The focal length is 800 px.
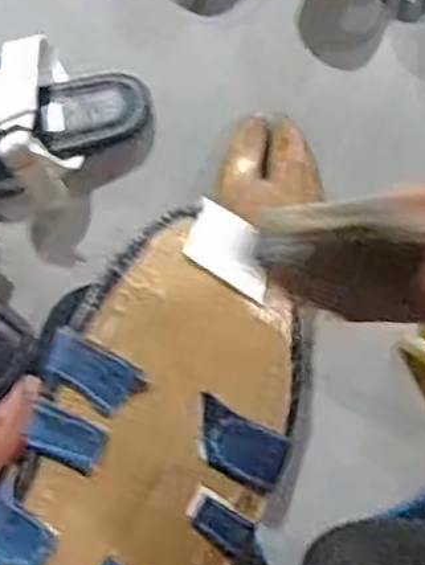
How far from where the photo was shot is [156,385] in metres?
0.300

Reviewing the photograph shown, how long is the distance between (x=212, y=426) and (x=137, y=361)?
0.122 feet

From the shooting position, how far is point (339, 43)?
2.095 feet

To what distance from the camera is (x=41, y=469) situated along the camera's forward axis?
0.285 m

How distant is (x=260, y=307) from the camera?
323 mm

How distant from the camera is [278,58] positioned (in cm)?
64.7

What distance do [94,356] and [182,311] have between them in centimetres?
3.8

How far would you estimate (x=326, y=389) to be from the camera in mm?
621

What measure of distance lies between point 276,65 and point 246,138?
8.2cm

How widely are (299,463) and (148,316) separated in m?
0.339

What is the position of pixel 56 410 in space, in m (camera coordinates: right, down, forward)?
(-0.053, 0.043, 0.287)

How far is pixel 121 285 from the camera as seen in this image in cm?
30.5

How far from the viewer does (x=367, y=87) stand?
641 mm

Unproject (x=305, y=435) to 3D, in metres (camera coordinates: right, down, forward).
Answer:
(0.069, 0.110, 0.616)

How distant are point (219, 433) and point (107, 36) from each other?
446 millimetres

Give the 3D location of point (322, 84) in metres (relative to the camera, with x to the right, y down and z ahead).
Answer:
(0.091, -0.165, 0.646)

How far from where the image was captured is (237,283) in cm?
32.3
